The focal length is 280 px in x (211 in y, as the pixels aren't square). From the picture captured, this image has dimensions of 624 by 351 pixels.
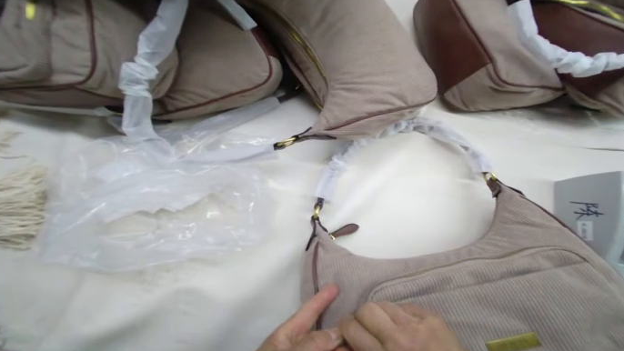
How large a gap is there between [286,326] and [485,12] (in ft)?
1.91

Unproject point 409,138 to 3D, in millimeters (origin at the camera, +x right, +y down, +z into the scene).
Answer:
(159, -80, 440)

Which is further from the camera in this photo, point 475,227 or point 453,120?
point 453,120

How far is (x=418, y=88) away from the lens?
0.37 m

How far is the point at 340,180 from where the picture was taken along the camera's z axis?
42.7 centimetres

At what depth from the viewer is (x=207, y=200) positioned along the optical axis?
16.62 inches

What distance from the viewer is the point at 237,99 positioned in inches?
16.57

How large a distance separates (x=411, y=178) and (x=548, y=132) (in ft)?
0.93

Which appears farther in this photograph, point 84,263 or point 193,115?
point 193,115

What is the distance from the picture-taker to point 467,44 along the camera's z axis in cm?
38.7

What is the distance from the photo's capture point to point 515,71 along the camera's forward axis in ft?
1.14

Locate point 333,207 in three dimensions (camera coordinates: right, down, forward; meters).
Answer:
(0.032, 0.061, 0.416)

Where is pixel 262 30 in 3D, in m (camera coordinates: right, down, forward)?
(-0.067, -0.266, 0.384)

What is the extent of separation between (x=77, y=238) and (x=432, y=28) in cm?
61.7

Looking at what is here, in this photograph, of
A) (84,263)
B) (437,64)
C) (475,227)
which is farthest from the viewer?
(437,64)

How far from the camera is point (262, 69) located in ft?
1.24

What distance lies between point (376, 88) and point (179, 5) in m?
0.24

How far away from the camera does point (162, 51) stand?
321mm

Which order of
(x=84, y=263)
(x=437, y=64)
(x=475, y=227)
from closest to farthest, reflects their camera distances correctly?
1. (x=84, y=263)
2. (x=475, y=227)
3. (x=437, y=64)

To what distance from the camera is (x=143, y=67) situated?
322 mm

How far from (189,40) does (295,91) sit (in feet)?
0.57

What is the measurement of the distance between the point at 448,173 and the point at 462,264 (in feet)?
0.67
